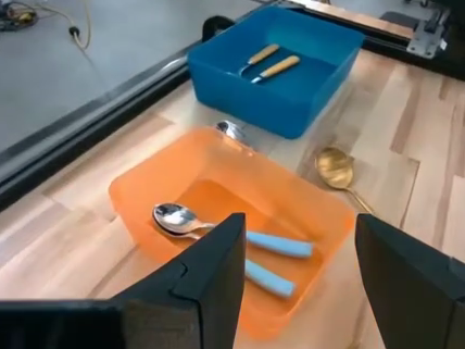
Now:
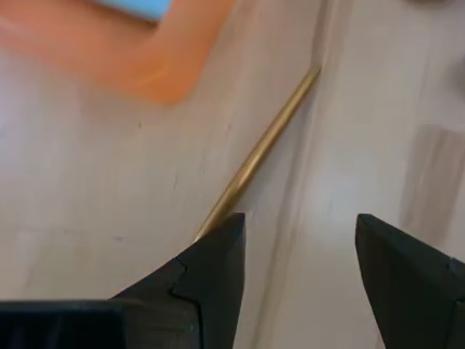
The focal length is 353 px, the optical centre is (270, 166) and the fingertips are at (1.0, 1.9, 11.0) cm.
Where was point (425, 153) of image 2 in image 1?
out of view
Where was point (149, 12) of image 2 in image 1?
[281, 292]
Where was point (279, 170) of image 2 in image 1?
out of view
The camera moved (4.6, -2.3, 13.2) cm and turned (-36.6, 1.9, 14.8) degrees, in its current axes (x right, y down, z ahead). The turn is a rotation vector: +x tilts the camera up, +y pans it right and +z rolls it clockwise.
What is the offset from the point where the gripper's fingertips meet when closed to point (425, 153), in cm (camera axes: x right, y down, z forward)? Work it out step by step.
In image 1: out of view, so can't triangulate
Depth ~ 17.5 cm
Right of the camera = (x - centre x) * depth / focal length = (425 - 270) * 17.5 / 353 = 7.7 cm
Down from the camera = (y - centre y) * depth / focal length = (153 - 166) * 17.5 / 353 = -0.6 cm
From the fingertips = (right, down, depth) - fingertips = (7.7, -0.6, 17.5) - (1.0, 1.9, 11.0) = (6.7, -2.5, 6.5) cm
Between the fingers? no
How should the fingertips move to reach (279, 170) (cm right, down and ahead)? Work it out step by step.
In image 1: out of view, so can't triangulate
Depth ~ 17.3 cm
Right of the camera = (x - centre x) * depth / focal length = (279 - 270) * 17.3 / 353 = 0.4 cm
Down from the camera = (y - centre y) * depth / focal length = (170 - 166) * 17.3 / 353 = 0.2 cm
From the fingertips = (right, down, depth) - fingertips = (0.4, 0.2, 17.3) - (1.0, 1.9, 11.0) = (-0.6, -1.7, 6.3) cm
Between the fingers? no
